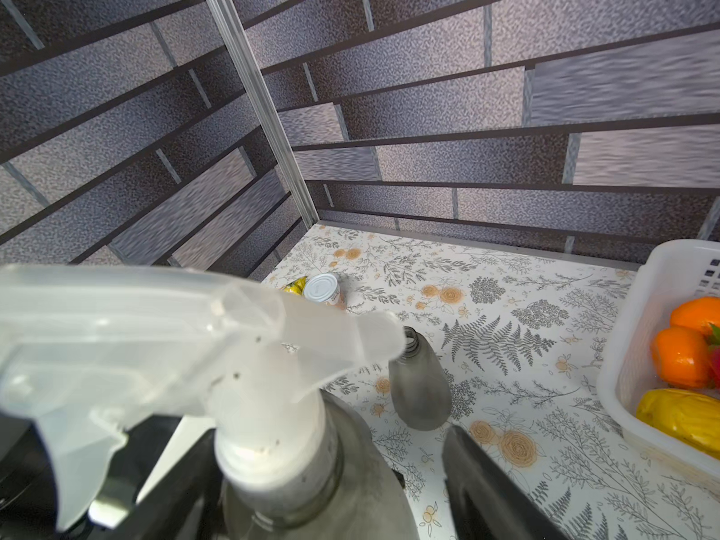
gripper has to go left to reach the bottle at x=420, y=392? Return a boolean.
False
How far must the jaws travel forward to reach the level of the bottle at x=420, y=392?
8.2 inches.
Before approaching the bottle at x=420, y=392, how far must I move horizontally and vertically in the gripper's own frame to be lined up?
Right: 4.3 inches, down: 7.8 inches.
